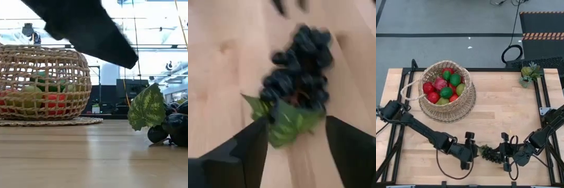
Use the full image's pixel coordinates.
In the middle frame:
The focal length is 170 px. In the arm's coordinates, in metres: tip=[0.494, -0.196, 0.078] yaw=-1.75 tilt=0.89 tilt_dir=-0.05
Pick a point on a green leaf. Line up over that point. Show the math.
Green leaf: pixel (287, 122)
Where the gripper would land: (302, 150)
Offset right in the picture: about -0.008 m
Offset up in the picture: about 0.012 m
Picture right, in the arm's axes = (cos(yaw), sin(yaw)) = (cos(-1.75), sin(-1.75)) = (-0.178, -0.984)
Picture up, in the arm's axes = (-sin(yaw), cos(yaw)) = (0.984, -0.178)
Move = offset right * picture right + offset up * picture up = -0.008 * (-0.178, -0.984) + 0.012 * (0.984, -0.178) = (0.013, 0.006) m
Target = tip + move = (0.494, -0.196) + (0.013, 0.006) = (0.507, -0.190) m
Distance to move = sqrt(0.013^2 + 0.006^2) = 0.014 m
Lined up to begin with (within 0.02 m)? 0.014 < 0.02, so yes
